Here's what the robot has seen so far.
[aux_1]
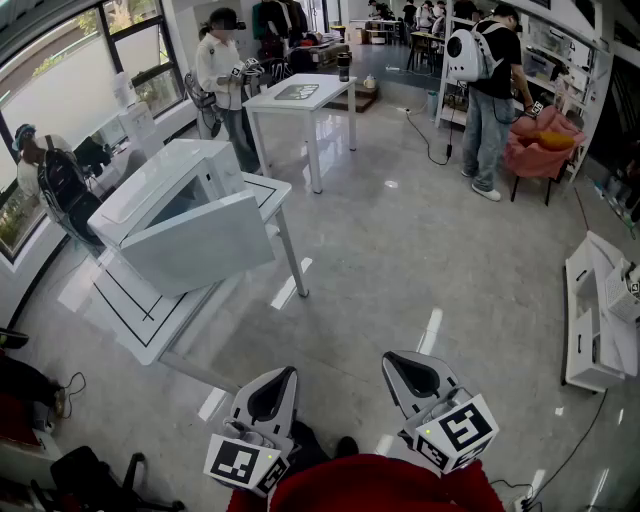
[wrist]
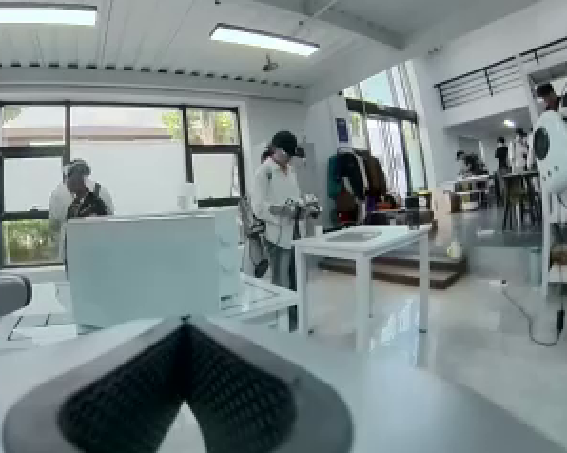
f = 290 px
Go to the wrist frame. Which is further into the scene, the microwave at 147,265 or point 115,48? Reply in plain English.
Ranking the microwave at 147,265 and point 115,48 by depth, the farther comes out as point 115,48.
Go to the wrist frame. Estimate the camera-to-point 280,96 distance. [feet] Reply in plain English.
The depth of point 280,96 is 14.4 feet.
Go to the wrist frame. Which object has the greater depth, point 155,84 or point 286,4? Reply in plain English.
Between point 286,4 and point 155,84, the one that lies farther from the camera is point 155,84.
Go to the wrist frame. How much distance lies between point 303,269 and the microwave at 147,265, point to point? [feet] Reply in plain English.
Measured in 3D, the distance from point 303,269 to the microwave at 147,265 is 5.3 feet.
